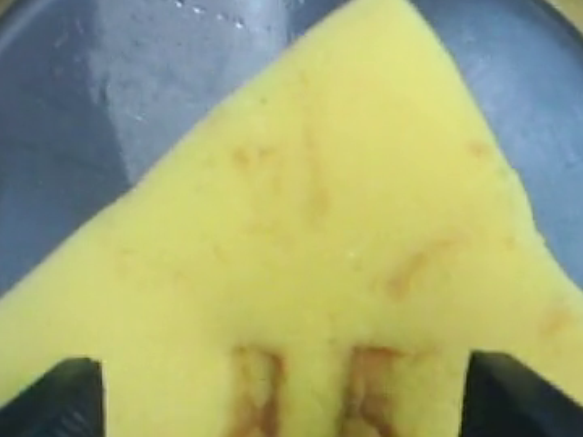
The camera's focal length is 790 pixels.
**Question:** In three-dimensional space, how far apart are pixel 536,39 and pixel 499,413 (cm)?
**Answer:** 10.1

**Question:** Does pixel 499,413 lie beyond 4.8 centimeters of the camera? True or false?
**Answer:** true

**Question:** Checking: how far is pixel 519,423 from my camera right now (cm)?
**Answer:** 9.7

